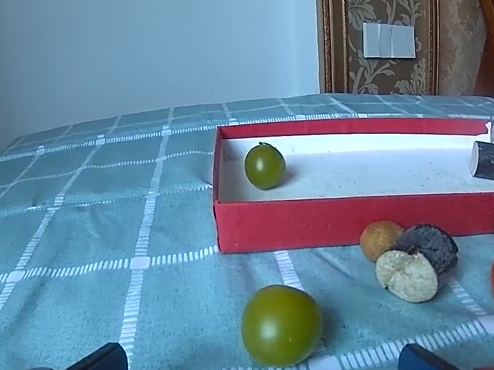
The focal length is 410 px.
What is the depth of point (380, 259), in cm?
20.3
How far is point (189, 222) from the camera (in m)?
0.293
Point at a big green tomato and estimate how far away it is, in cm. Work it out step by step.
Pixel: (281, 324)
Endpoints: (240, 326), (322, 326)
Apparent size = 322 - 240 = 82 px
Actual size ~ 3.3 cm
Depth = focal length * actual size / apparent size = 410 * 3.3 / 82 = 16.5 cm
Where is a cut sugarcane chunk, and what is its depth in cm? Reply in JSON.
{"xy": [419, 263], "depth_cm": 18.7}
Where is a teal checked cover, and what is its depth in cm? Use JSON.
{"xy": [53, 256], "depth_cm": 26.0}
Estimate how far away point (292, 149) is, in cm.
39.8
